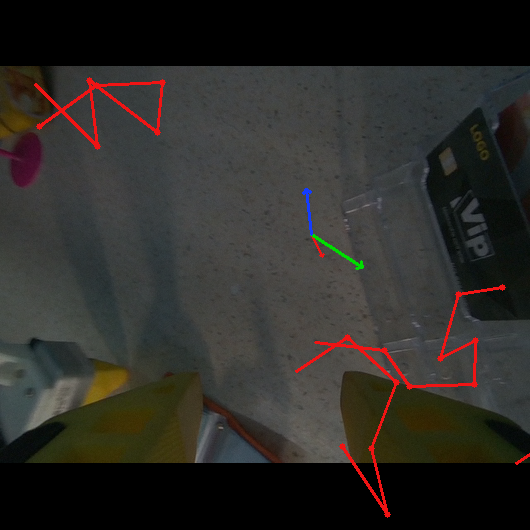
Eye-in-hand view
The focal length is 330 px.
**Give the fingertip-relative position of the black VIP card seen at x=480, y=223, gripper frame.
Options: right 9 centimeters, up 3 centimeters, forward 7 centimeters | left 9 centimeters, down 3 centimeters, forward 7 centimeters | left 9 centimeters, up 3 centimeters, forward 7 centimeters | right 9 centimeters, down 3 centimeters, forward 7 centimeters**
right 9 centimeters, up 3 centimeters, forward 7 centimeters

